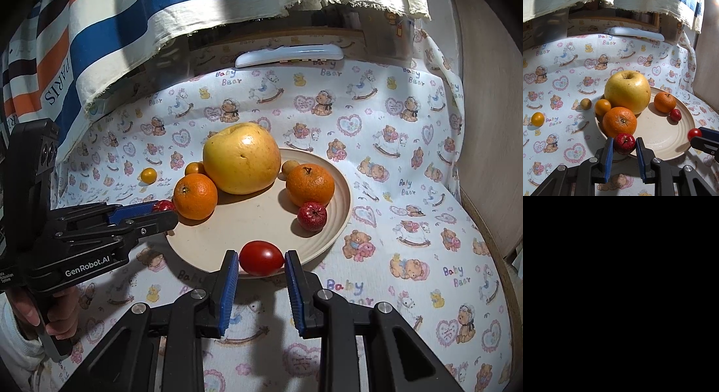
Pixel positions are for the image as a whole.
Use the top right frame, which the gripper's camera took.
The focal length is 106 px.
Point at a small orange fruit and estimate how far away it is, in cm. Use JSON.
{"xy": [602, 107], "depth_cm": 16.0}
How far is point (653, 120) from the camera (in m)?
0.202
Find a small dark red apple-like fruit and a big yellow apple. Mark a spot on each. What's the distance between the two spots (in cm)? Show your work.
Small dark red apple-like fruit: pixel (625, 143), depth: about 11.1 cm
Big yellow apple: pixel (627, 91), depth: about 15.6 cm
Difference across the image: about 6.5 cm
Depth difference = 15.6 - 11.1 = 4.5 cm
Distance = sqrt(difference across the image^2 + depth difference^2) = sqrt(6.5^2 + 4.5^2) = 7.9 cm
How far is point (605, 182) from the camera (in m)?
0.066
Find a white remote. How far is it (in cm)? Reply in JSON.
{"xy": [636, 33], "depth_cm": 18.5}
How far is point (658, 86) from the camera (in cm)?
32.2
